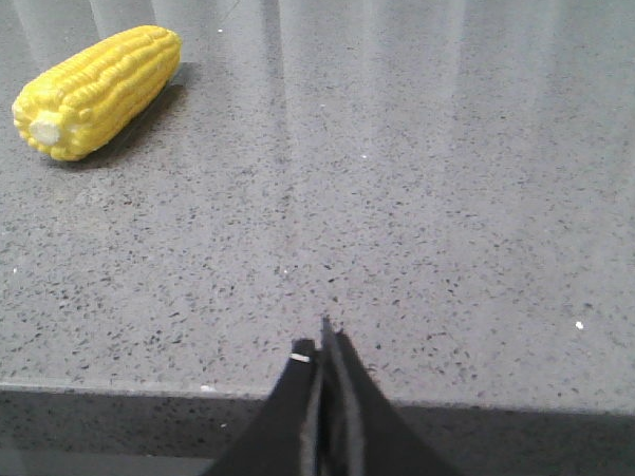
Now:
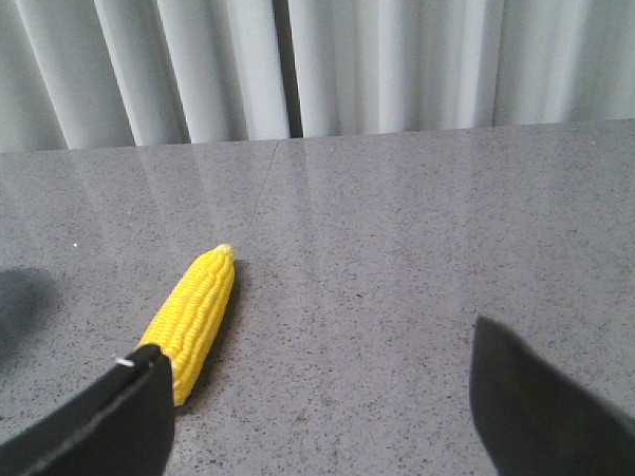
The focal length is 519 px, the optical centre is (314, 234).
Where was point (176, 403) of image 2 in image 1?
[86, 145]
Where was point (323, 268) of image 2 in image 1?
[289, 69]
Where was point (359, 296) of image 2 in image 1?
[330, 88]
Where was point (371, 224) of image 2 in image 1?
[348, 41]
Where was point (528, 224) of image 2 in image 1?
[530, 42]
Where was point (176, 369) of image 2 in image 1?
[87, 95]
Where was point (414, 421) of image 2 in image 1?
[388, 174]
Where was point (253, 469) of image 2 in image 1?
[178, 208]
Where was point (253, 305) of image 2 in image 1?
[200, 93]
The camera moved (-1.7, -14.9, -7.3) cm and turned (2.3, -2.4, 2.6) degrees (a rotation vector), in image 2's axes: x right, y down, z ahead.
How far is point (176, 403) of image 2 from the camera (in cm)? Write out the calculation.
Same point in image 1: (86, 145)
Lens distortion: small
Without the rotation = (86, 145) rotated by (-2.3, 2.4, -2.6) degrees = (109, 177)
Disparity in y = 177 - 403 = -226 px
Pixels from centre = 177 - 234 = -57 px
Depth = (focal length * move down - pixels from centre * move ahead) / disparity = (519 * (-14.9) - (-57) * (-7.3)) / (-226) = (-7733.1 - 416.1) / (-226) = -8149.2 / (-226) = 36.1 cm
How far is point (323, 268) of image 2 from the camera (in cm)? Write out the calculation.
Same point in image 1: (289, 69)
Lens distortion: small
Without the rotation = (289, 69) rotated by (-2.3, 2.4, -2.6) degrees = (304, 93)
Disparity in y = 93 - 268 = -175 px
Pixels from centre = 93 - 234 = -141 px
Depth = (focal length * move down - pixels from centre * move ahead) / disparity = (519 * (-14.9) - (-141) * (-7.3)) / (-175) = (-7733.1 - 1029.3) / (-175) = -8762.4 / (-175) = 50.1 cm
